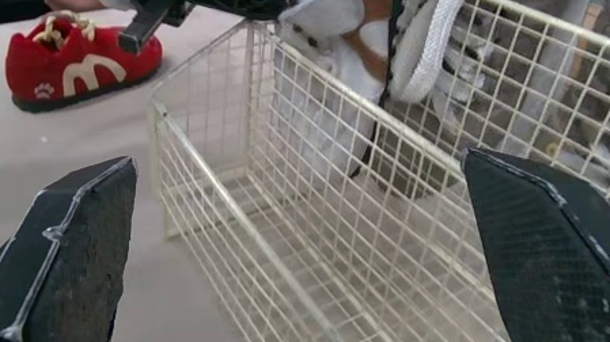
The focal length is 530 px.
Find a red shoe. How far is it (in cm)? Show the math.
Location: (71, 60)
Edge pixels: (68, 13), (94, 96)
Apparent span = sqrt((94 - 68)**2 + (96 - 13)**2) = 87 px
Real span ~ 8.1 cm
Distance = focal length * real span / apparent span = 530 * 8.1 / 87 = 49.3 cm
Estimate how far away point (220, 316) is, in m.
0.289
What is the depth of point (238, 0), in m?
0.276
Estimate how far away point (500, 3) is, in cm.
23.5
